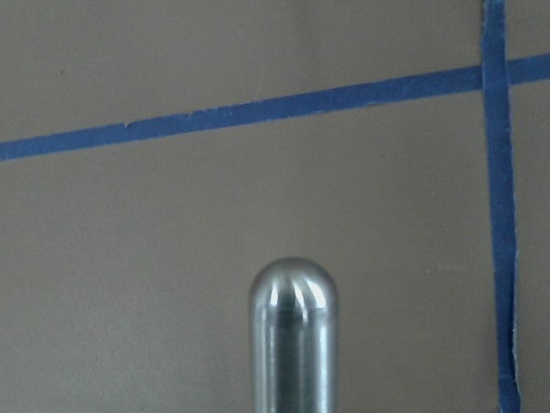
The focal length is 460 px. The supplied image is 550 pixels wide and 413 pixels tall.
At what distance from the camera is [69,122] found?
231 millimetres

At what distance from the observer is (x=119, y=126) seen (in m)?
0.226

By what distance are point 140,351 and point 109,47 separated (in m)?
0.164

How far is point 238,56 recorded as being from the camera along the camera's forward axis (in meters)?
0.206

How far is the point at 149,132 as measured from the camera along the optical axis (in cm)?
22.3

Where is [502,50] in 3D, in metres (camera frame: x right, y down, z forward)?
(0.090, -0.062, 0.184)

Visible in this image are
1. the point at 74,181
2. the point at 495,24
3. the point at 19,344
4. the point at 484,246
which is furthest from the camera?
the point at 19,344

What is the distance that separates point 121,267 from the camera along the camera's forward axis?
0.245 meters

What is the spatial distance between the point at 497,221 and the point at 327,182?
75 mm

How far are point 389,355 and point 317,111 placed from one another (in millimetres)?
123

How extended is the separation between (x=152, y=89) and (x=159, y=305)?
114mm

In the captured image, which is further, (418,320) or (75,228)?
(75,228)

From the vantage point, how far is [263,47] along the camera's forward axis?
0.202 metres

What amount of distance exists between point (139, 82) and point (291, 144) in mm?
80

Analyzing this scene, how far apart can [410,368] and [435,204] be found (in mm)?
83

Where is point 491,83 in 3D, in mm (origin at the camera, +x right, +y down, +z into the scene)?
(88, -50, 187)

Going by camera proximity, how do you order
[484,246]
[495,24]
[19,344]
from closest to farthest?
[495,24], [484,246], [19,344]

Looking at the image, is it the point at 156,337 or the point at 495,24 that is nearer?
the point at 495,24

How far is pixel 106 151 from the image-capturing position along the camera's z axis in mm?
230

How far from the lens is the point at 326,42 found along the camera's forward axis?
19.7cm

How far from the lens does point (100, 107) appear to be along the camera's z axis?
0.225m

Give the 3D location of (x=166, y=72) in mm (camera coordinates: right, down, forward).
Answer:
(-51, -63, 214)
